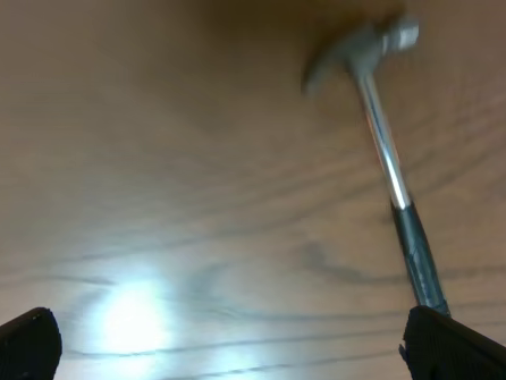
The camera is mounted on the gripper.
<question>Looking at this frame, how far are the fingertips from the hammer?</question>
<answer>6.9 inches</answer>
